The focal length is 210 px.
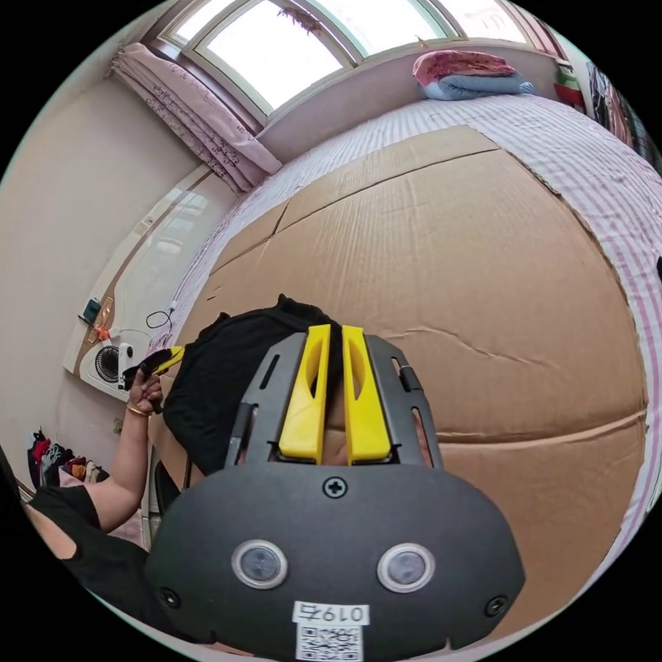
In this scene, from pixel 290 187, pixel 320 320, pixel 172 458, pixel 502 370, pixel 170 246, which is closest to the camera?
pixel 502 370

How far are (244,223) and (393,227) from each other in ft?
4.436

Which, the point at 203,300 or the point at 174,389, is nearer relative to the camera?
the point at 174,389

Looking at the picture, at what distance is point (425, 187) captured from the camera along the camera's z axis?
383 mm

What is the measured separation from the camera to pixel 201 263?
5.117 ft

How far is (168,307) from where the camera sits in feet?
4.848

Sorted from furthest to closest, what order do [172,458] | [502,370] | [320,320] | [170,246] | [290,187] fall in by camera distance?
[170,246]
[290,187]
[172,458]
[320,320]
[502,370]

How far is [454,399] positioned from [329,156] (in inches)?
60.98

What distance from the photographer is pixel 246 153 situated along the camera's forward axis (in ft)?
5.730

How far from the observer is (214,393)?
45.0 centimetres

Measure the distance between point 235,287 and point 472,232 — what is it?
2.509ft

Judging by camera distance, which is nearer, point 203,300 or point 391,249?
point 391,249

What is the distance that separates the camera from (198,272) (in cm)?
147.1

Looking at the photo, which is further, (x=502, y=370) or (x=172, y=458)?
(x=172, y=458)

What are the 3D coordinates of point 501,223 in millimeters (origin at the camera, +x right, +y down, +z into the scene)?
(277, -175, 237)

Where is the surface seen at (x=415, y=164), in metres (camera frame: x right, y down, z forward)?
(0.247, -0.490, 0.454)

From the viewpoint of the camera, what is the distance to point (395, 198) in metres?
0.424

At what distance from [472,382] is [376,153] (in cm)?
89.1

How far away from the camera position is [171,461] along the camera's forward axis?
492mm

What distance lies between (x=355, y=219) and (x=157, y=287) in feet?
6.304

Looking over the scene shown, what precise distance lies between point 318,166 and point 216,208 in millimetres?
1642

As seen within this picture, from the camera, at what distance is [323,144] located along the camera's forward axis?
5.062 feet

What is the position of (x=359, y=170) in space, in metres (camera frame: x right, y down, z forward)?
(0.104, -0.602, 0.628)
